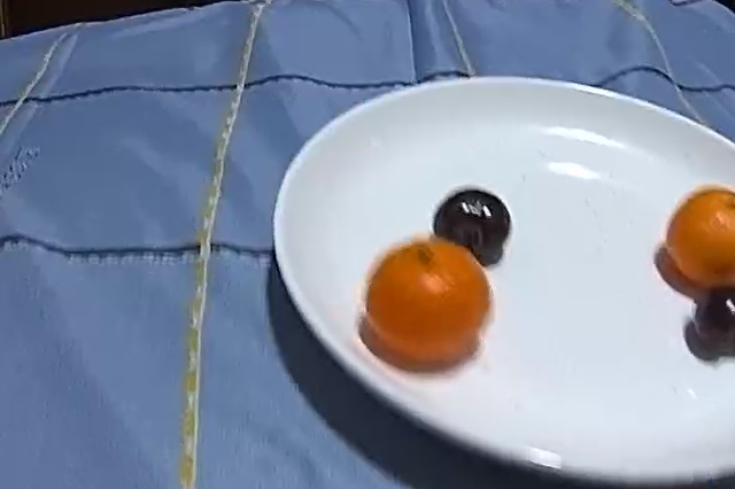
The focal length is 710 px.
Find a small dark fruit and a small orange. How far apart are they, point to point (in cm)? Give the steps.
Small dark fruit: at (470, 216), depth ≈ 29.5 cm
Small orange: at (426, 294), depth ≈ 24.5 cm
Offset in the image plane ≈ 3.9 cm
Depth offset = 29.5 − 24.5 = 5.0 cm
Straight-line distance = √(offset in the image plane² + depth offset²) = √(3.9² + 5.0²) = 6.3 cm
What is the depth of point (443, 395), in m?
0.253
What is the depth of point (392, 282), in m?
0.248
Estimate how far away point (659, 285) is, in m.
0.313
